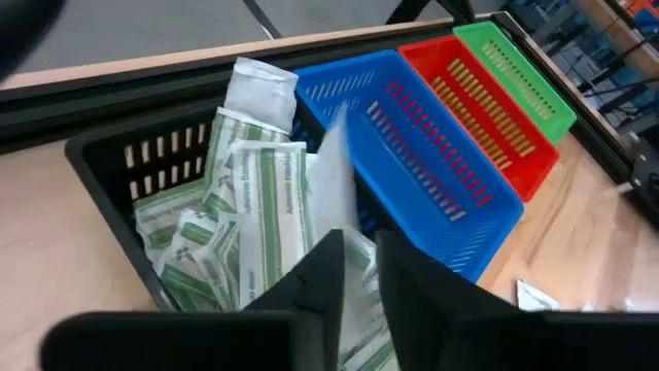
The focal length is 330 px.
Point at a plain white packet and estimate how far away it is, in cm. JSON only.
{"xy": [262, 83], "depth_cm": 16.6}
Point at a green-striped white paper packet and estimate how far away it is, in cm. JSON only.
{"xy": [275, 236], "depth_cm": 14.5}
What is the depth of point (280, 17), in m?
1.739
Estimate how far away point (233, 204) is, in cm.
14.4
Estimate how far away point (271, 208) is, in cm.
14.8
